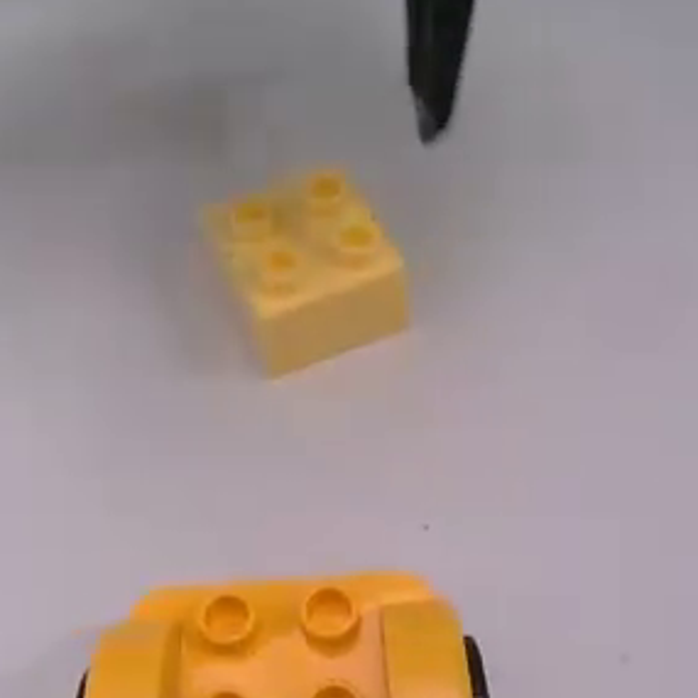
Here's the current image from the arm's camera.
Estimate the block near x=307, y=258's real width, not how big it looks in the image. Use a full sentence.
The real-world width of the block near x=307, y=258 is close to 3.2 cm.

